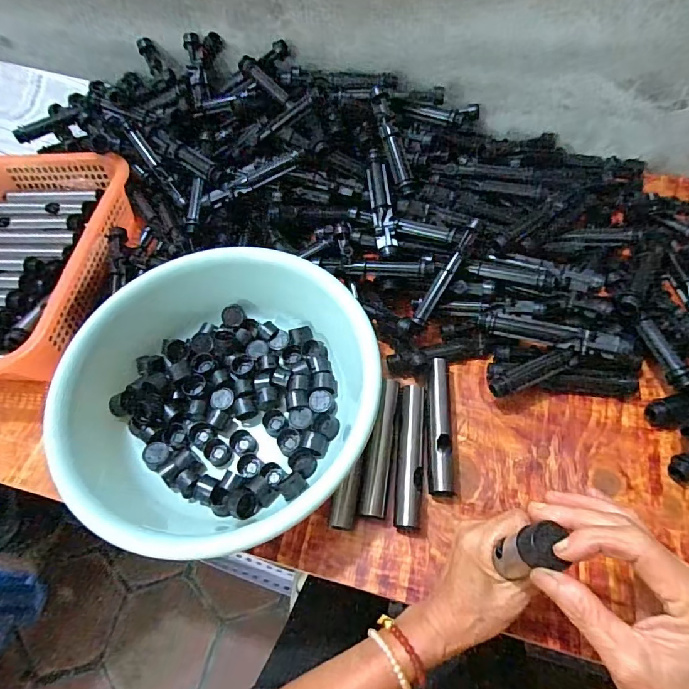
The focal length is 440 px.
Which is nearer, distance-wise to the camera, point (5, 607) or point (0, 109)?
point (0, 109)

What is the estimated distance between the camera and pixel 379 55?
1.861 feet

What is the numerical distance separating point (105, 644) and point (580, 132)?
131.5 cm

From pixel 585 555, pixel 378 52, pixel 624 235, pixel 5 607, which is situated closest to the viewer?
pixel 585 555

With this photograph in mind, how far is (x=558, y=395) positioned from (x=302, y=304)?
29.3 centimetres

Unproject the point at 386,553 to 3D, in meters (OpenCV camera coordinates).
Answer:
(0.039, 0.193, 0.406)

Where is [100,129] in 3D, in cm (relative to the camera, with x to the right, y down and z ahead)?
(-33.2, -29.2, 58.8)

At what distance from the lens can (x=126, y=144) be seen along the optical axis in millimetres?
568

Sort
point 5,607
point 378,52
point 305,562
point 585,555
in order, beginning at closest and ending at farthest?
point 585,555 → point 305,562 → point 378,52 → point 5,607

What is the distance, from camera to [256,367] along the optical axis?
1.582ft

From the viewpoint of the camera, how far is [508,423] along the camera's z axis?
45.5 cm

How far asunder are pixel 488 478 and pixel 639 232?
1.118 feet

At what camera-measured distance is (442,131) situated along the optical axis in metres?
0.561

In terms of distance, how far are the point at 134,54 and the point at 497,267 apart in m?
0.625

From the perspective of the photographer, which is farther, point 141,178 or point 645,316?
point 141,178

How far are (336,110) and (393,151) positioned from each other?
0.307ft

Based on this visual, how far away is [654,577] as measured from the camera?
0.220m

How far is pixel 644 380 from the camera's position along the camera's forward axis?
0.470 meters

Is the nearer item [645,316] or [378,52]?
[645,316]

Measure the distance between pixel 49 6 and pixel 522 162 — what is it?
70.3 centimetres

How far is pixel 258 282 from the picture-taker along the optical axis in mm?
493

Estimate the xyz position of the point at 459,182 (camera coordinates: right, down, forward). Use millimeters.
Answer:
(142, -200, 540)

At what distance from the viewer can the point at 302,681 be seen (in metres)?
0.323
